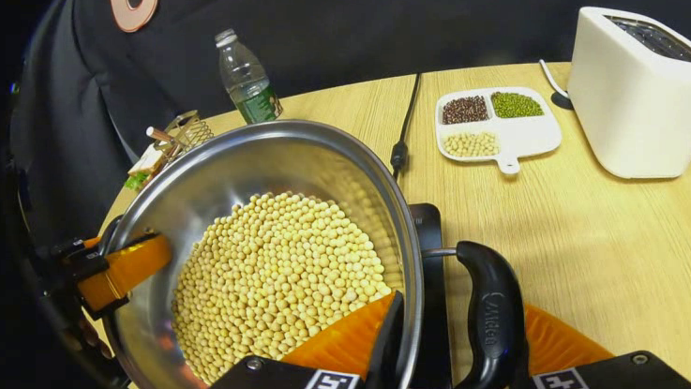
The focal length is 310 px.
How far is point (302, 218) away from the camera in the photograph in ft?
0.793

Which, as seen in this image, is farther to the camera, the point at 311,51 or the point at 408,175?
the point at 311,51

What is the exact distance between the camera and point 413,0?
1.407 feet

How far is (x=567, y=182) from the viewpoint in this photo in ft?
0.777

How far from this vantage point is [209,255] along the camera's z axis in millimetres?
256

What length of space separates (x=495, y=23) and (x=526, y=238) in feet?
1.476

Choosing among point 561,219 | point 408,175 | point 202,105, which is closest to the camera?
point 561,219

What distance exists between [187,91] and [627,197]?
900mm

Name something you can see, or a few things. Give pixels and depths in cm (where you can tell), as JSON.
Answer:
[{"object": "wooden table", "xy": [638, 264], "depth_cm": 15.6}, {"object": "white toaster", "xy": [641, 92], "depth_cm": 14.3}, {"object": "pot", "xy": [262, 154]}, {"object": "black cable", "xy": [403, 125]}]

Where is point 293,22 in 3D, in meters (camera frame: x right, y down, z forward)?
(-0.126, -0.369, 0.514)

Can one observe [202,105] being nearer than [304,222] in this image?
No

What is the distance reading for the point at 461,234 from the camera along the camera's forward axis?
0.788 feet

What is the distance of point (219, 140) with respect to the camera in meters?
0.251

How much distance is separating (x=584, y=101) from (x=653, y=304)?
0.255m

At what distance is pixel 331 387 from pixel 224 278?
0.620ft

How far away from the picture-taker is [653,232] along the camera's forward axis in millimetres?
164

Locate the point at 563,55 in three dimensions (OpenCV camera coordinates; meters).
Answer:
(0.380, -0.302, 0.413)

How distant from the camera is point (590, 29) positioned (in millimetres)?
197
